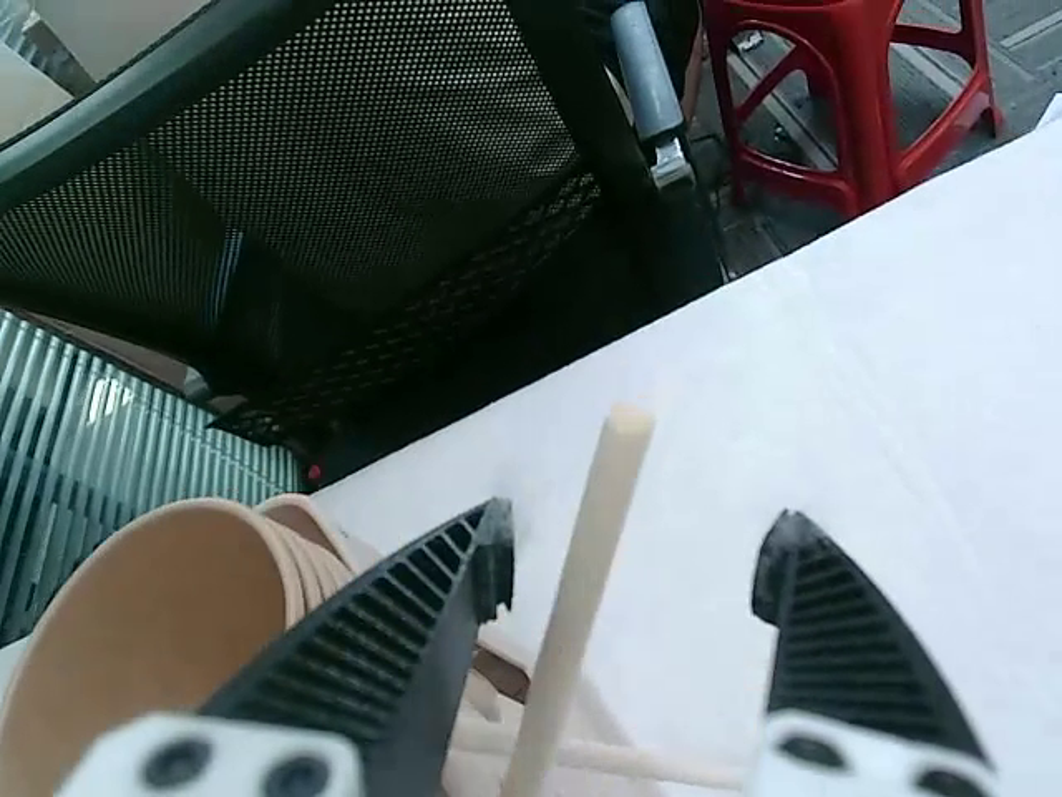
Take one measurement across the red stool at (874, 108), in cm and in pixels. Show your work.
Physical size: about 36.8 cm
Endpoints: (720, 108), (998, 108)
Size in the image = 998 - 720 = 278 px
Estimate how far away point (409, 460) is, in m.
0.39
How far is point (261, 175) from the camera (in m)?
0.42
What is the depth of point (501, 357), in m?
0.60
